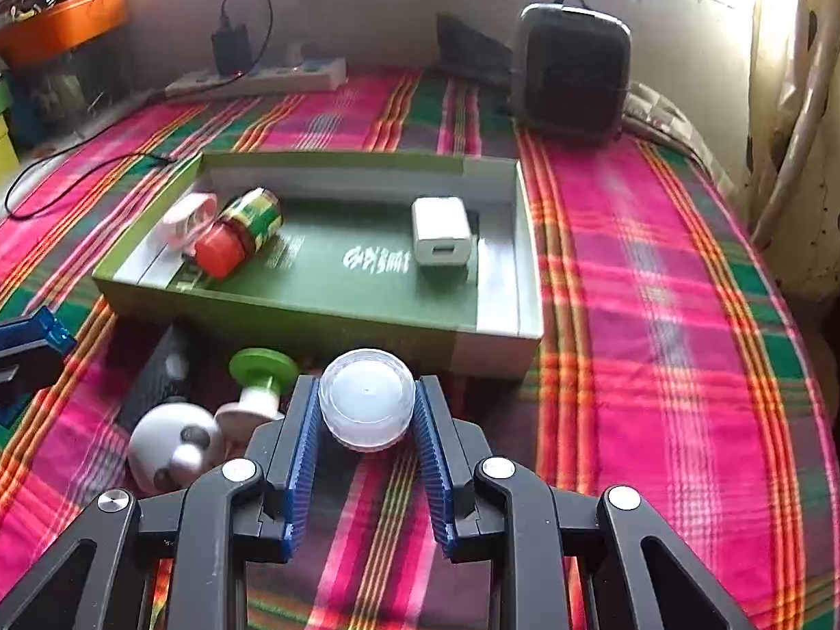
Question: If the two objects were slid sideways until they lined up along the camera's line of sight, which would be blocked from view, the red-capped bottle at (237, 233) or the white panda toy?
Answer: the red-capped bottle

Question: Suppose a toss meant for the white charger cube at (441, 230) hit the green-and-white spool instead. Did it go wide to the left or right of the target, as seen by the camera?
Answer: left

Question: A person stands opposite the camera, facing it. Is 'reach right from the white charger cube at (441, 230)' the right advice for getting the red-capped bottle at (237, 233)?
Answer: yes

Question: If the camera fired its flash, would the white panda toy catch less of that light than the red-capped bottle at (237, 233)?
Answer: no

